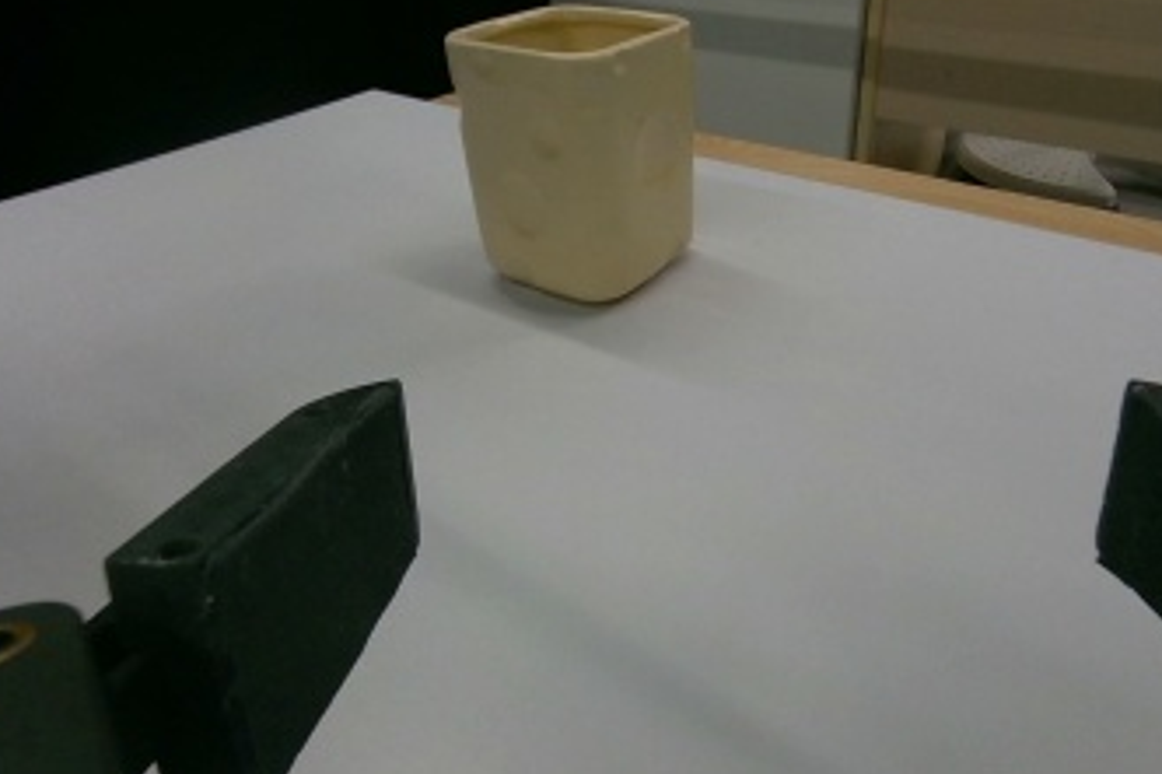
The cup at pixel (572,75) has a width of 0.10 m.
